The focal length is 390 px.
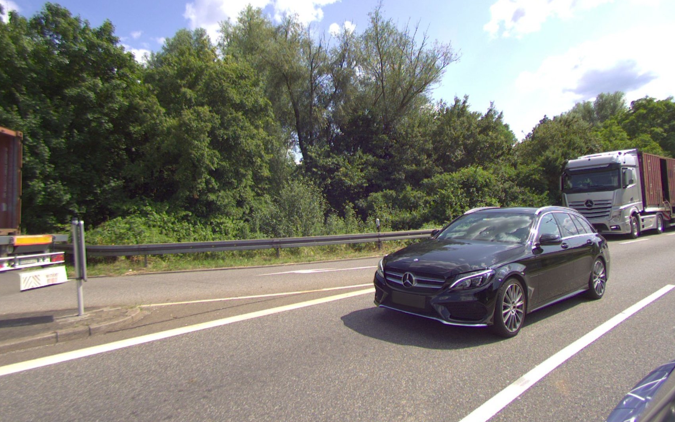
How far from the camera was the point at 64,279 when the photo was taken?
31.3ft

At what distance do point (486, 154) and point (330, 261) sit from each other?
66.3ft

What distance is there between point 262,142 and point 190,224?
5.76m

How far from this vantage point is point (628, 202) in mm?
17374

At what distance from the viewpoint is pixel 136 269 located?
11406 millimetres

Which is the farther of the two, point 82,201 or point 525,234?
point 82,201

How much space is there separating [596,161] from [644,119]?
39.9 metres

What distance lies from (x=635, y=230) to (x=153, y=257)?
19.5 meters

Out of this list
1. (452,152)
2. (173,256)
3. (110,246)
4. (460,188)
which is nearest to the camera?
(110,246)

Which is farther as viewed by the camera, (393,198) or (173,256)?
(393,198)

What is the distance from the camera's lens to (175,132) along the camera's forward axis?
16.4 meters

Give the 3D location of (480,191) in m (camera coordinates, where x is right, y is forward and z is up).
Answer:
(8.82, 24.62, 1.19)

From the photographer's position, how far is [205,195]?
19.6m

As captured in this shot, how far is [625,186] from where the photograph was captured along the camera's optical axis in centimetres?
1727

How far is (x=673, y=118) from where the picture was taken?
49266mm

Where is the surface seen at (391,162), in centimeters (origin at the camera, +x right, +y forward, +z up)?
(421, 3061, 360)

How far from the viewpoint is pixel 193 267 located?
38.2ft

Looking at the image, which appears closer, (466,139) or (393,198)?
(393,198)

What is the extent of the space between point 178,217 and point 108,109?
225 inches

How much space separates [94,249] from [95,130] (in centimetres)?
815

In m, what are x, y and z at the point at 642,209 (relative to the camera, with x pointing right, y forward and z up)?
(13.79, 18.24, 0.07)

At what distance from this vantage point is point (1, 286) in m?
7.60

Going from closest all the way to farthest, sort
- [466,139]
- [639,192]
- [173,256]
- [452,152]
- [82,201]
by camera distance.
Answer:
[173,256] → [639,192] → [82,201] → [452,152] → [466,139]
